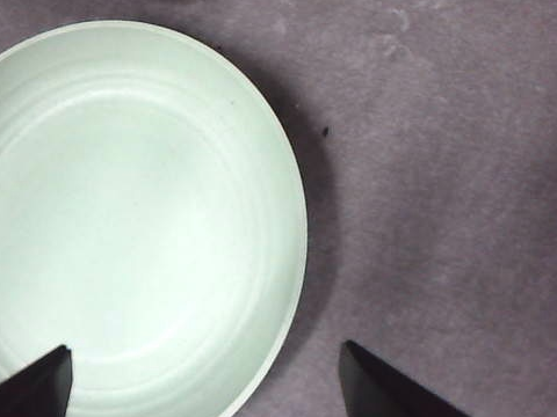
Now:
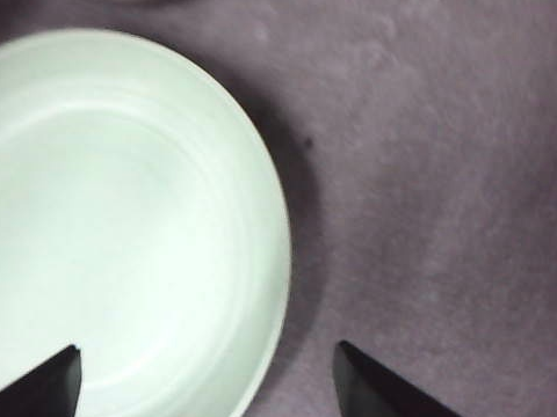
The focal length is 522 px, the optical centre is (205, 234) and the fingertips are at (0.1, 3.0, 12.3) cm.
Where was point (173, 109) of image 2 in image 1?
[196, 97]
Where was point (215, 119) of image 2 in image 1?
[236, 108]
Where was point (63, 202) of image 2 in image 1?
[89, 185]
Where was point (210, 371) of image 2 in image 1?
[228, 346]
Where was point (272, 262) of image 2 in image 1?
[289, 244]
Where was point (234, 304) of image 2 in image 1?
[252, 284]
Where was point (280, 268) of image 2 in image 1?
[296, 250]
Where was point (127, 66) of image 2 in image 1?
[152, 56]
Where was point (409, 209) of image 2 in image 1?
[420, 195]
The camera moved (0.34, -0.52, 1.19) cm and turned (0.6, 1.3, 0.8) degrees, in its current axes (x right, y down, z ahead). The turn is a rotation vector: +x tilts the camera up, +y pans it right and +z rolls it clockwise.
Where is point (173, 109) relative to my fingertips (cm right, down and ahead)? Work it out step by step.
In image 1: (196, 97)
Lens distortion: small
Without the rotation = (196, 97) rotated by (-0.6, -1.3, -0.8) degrees = (182, 103)
Parallax in x = 182 - 173 = 9 px, too small to triangulate
Depth ~ 23.1 cm
Right of the camera = (x - centre x) * depth / focal length = (173 - 205) * 23.1 / 522 = -1.4 cm
Down from the camera = (y - centre y) * depth / focal length = (109 - 234) * 23.1 / 522 = -5.5 cm
Offset = (right, down, depth) - fingertips = (-1.4, -5.5, 23.1) - (0.1, 3.0, 12.3) = (-1.5, -8.5, 10.8) cm
Would the fingertips close on that exact spot? no
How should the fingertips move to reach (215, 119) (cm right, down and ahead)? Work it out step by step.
In image 1: (236, 108)
Lens distortion: small
Without the rotation = (236, 108) rotated by (-0.6, -1.3, -0.8) degrees = (222, 114)
Parallax in x = 222 - 215 = 7 px, too small to triangulate
Depth ~ 21.6 cm
Right of the camera = (x - centre x) * depth / focal length = (215 - 205) * 21.6 / 522 = 0.4 cm
Down from the camera = (y - centre y) * depth / focal length = (119 - 234) * 21.6 / 522 = -4.8 cm
Offset = (right, down, depth) - fingertips = (0.4, -4.8, 21.6) - (0.1, 3.0, 12.3) = (0.3, -7.8, 9.3) cm
Would the fingertips close on that exact spot? no
